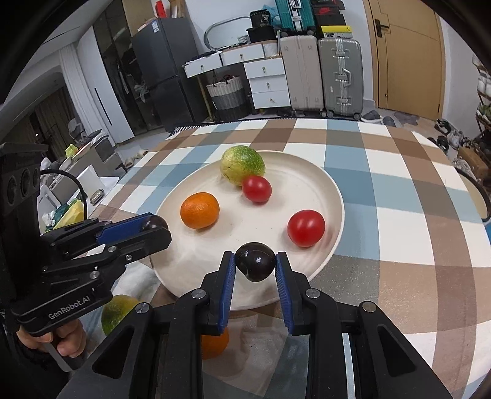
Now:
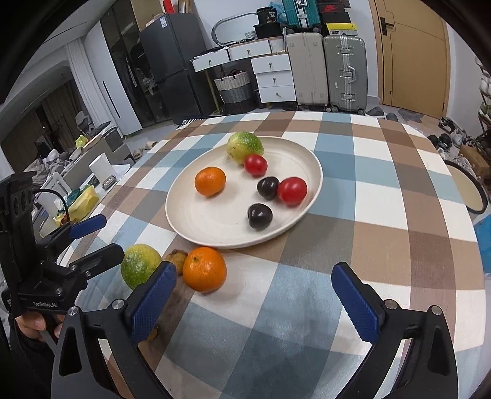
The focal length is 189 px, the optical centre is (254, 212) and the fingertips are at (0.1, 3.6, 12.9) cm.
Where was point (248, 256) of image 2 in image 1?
[253, 313]
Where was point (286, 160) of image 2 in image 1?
[293, 180]
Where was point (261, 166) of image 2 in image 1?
[264, 191]
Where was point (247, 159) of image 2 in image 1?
[247, 182]
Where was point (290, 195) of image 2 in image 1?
[305, 235]
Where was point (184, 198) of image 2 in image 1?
[170, 230]
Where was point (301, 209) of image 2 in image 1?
[319, 251]
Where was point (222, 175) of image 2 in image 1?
[213, 204]
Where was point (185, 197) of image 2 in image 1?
[171, 229]
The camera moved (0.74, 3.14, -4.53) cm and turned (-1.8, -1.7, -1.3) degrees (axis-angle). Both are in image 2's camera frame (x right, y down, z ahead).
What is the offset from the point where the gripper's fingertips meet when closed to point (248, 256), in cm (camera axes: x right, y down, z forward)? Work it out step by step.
Same point in image 1: (253, 313)
Lens distortion: too large to triangulate
Depth ≈ 18.0 cm
Right of the camera = (x − centre x) × depth / focal length = (248 − 254) × 18.0 / 189 = -0.6 cm
Down from the camera = (y − centre y) × depth / focal length = (256 − 212) × 18.0 / 189 = 4.2 cm
From the fingertips = (right, down, depth) − fingertips = (-0.6, 4.2, 18.0) − (0.1, 3.6, 12.9) = (-0.7, 0.6, 5.1) cm
If I closed now, would that point be between the fingertips? no
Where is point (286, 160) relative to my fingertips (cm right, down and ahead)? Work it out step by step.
Same point in image 1: (293, 180)
Lens distortion: too large to triangulate
Depth ≈ 25.9 cm
Right of the camera ≈ 4.5 cm
Down from the camera ≈ -7.5 cm
From the fingertips = (right, down, depth) − fingertips = (4.5, -7.5, 25.9) − (0.1, 3.6, 12.9) = (4.4, -11.1, 13.0) cm
If I closed now, would that point be between the fingertips? no
